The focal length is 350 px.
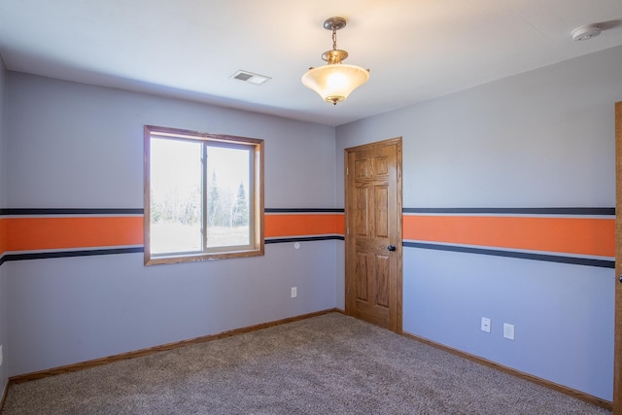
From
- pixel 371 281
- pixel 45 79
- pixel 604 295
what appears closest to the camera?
pixel 604 295

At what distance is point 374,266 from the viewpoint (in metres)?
4.01

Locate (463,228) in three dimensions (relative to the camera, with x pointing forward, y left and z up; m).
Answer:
(3.15, -1.36, -0.19)

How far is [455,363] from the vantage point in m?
3.00

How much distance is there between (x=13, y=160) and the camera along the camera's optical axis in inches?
104

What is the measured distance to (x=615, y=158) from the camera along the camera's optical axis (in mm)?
2256

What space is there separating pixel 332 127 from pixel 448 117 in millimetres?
1608

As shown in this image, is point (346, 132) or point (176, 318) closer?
point (176, 318)

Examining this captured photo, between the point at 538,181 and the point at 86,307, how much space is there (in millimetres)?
3741

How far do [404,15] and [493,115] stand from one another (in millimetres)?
1481

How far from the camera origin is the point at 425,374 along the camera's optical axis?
2.80 m

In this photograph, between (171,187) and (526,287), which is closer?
(526,287)

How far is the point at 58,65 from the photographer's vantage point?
257cm

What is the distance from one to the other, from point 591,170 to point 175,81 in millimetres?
3181

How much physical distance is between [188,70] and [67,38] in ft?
2.50

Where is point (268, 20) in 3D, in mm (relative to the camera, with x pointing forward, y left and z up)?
(1973, 237, 1048)

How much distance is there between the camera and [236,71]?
2.70 metres

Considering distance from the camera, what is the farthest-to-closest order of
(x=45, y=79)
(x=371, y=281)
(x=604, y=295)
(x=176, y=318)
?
1. (x=371, y=281)
2. (x=176, y=318)
3. (x=45, y=79)
4. (x=604, y=295)

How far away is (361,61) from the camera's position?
2.52 metres

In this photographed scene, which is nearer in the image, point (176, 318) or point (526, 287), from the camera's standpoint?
point (526, 287)

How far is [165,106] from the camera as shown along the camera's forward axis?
10.9 ft

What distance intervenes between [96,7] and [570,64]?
305cm

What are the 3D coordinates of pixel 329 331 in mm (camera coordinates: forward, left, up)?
(3771, -203, -1335)
